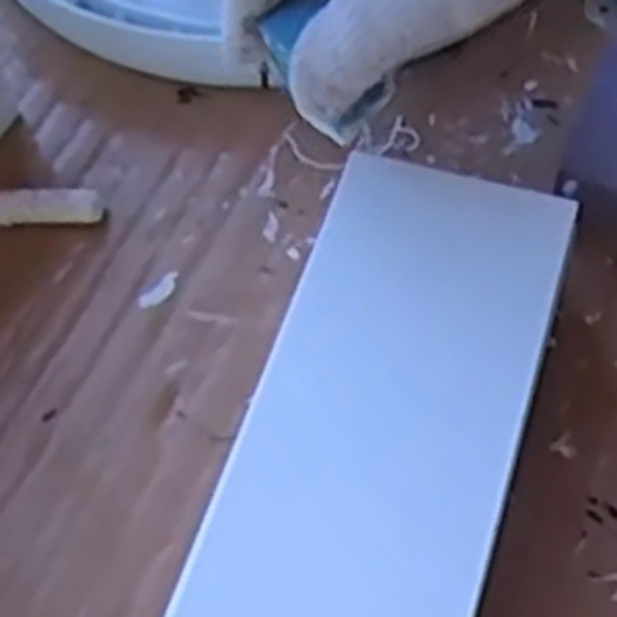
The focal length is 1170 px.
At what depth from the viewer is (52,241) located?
0.457 meters

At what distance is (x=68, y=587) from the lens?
388 millimetres

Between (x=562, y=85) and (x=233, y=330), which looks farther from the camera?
(x=562, y=85)

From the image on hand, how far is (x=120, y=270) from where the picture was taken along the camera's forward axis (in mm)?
450

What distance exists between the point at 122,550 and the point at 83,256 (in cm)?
12.1

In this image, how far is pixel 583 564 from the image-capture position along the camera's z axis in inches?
14.98

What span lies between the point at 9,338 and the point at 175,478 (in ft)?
0.288

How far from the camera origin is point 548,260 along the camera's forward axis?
1.273ft

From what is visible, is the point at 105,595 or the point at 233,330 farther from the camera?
the point at 233,330

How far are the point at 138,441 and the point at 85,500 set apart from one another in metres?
0.028

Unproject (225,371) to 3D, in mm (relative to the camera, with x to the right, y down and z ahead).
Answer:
(-30, 23, 424)

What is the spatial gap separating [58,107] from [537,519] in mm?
264

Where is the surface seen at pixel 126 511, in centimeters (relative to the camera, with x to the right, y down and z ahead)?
(-6.2, 6.9, 40.0)

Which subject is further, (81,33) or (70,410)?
(81,33)

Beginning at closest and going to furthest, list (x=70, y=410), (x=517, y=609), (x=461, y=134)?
(x=517, y=609)
(x=70, y=410)
(x=461, y=134)

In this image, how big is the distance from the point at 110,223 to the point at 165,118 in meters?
0.058

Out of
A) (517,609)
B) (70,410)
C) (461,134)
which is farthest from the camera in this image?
(461,134)

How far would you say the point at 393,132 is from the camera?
47.5 centimetres

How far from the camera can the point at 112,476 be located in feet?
1.332

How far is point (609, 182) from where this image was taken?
0.429 m

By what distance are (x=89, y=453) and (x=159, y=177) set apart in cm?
12.2

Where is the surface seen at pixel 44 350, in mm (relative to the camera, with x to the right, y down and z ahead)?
(-98, 16, 433)

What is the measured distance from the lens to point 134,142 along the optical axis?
0.485 m
